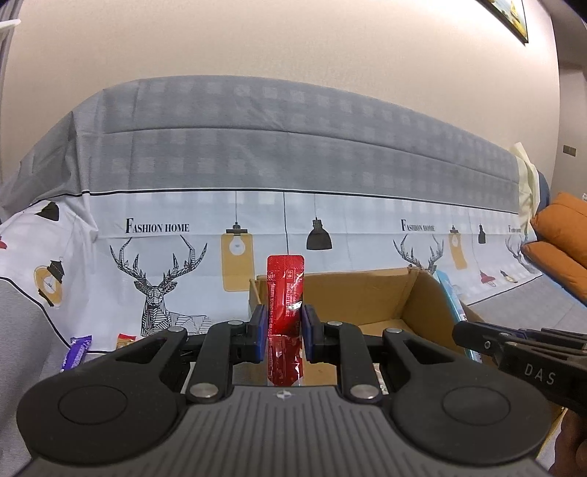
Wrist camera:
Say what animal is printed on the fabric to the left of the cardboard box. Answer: A deer with antlers
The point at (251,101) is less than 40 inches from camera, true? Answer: yes
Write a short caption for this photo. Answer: A black gripper holds a red packet in front of an open cardboard box on a bed with a deer-print cover.
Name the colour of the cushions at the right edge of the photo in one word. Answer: Orange
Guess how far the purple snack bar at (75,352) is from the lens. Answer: From the lens, the purple snack bar at (75,352) is about 10.9 inches away.
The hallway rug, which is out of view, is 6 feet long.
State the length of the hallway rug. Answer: 6 feet
